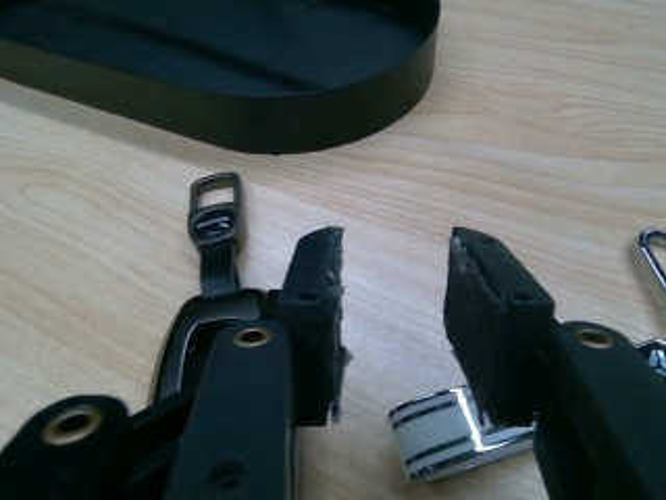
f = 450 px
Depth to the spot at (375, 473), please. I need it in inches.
4.8 in

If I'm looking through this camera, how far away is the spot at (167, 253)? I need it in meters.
0.176 m

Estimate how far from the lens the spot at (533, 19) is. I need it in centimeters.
26.6 cm

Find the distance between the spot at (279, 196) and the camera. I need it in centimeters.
19.0 cm

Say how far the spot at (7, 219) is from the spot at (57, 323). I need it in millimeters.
65 mm

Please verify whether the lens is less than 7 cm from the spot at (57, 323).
no

